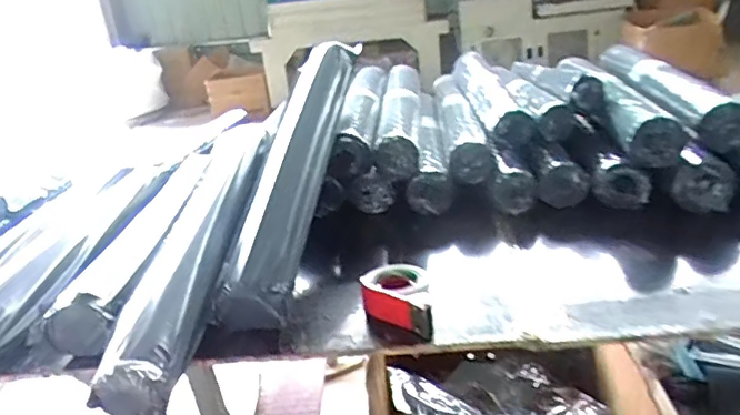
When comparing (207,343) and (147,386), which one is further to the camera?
(207,343)

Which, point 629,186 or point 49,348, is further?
point 629,186

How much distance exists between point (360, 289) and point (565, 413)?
3.292 ft

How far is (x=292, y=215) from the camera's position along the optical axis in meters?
1.275

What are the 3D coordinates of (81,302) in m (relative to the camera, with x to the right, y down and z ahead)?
(-0.489, 0.161, 1.053)

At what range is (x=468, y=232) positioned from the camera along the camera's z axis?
4.884 ft

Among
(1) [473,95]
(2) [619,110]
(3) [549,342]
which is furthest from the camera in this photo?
(1) [473,95]

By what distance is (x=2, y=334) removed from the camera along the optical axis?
3.391ft

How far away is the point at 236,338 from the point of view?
3.394 ft

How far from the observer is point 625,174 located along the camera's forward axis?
1365mm

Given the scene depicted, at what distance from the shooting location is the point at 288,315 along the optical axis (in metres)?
1.044

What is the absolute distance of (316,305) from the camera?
113.5 cm

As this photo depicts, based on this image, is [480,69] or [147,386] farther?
[480,69]

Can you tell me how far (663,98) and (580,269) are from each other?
63.5 centimetres

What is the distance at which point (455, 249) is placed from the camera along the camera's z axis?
56.48 inches

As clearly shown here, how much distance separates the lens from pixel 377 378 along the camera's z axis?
1775 millimetres

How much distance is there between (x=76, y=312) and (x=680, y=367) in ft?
4.854

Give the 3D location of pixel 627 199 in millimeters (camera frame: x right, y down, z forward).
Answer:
(568, -18, 1371)

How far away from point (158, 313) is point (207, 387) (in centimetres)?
28.8

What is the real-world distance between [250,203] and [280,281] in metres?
0.294

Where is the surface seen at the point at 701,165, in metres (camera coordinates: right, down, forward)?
(0.705, -0.089, 1.319)

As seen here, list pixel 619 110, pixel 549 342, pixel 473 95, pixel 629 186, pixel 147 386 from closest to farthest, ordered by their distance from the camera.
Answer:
pixel 147 386 < pixel 549 342 < pixel 629 186 < pixel 619 110 < pixel 473 95

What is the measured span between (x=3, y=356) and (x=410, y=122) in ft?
3.492
